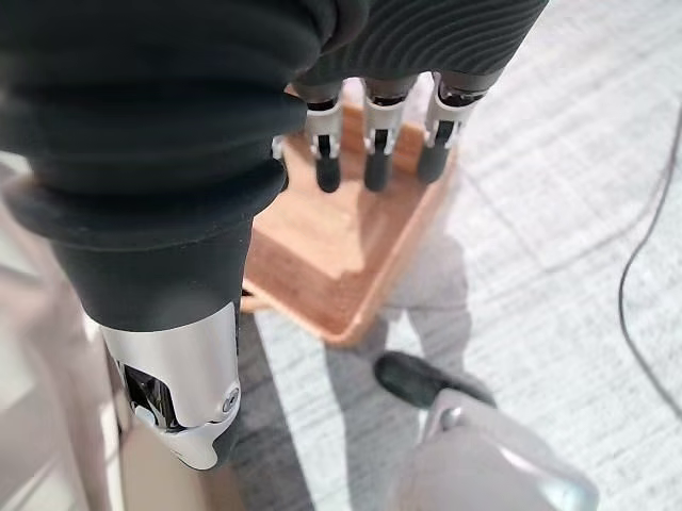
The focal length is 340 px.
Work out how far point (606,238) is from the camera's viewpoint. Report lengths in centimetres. 57.4 centimetres.
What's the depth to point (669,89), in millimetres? 609 millimetres.
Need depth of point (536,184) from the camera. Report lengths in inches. 24.2 inches.
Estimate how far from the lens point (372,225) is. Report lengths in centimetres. 58.0 centimetres.
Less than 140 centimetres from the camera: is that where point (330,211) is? Yes.
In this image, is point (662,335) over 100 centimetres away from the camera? No.
